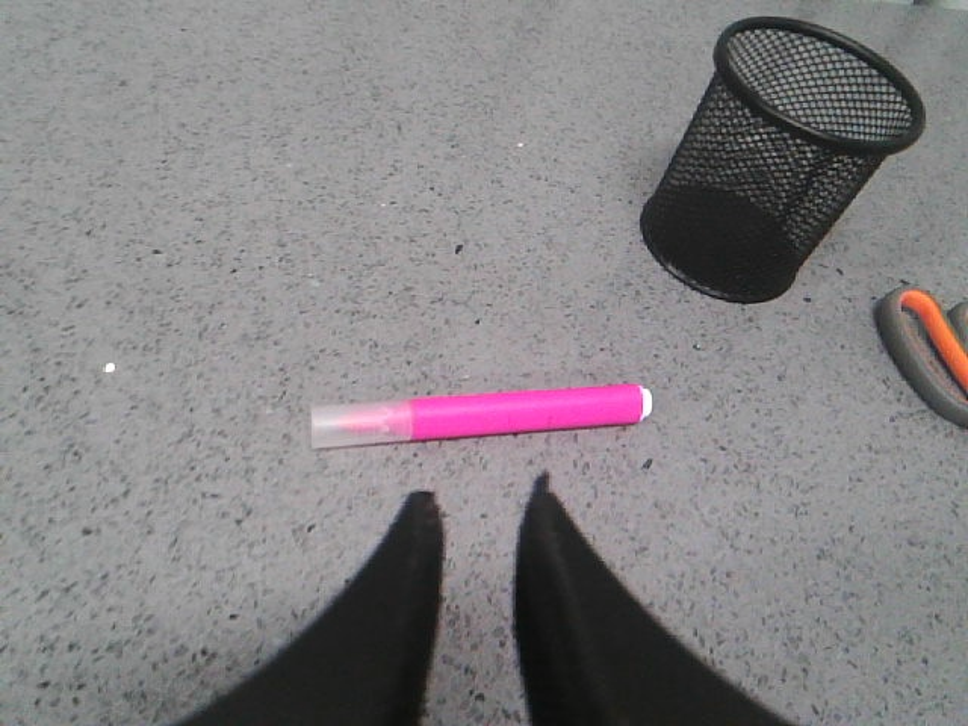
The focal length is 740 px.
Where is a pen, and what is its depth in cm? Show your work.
Location: (511, 412)
Edge pixels: (312, 427), (651, 401)
Span in pixels = sqrt((651 - 312)^2 + (427 - 401)^2) = 340 px
Actual span ≈ 13.0 cm
Distance = focal length * actual span / span in pixels = 740 * 13.0 / 340 = 28.3 cm
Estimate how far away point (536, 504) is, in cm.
10.8
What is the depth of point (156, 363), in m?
0.275
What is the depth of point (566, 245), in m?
0.359
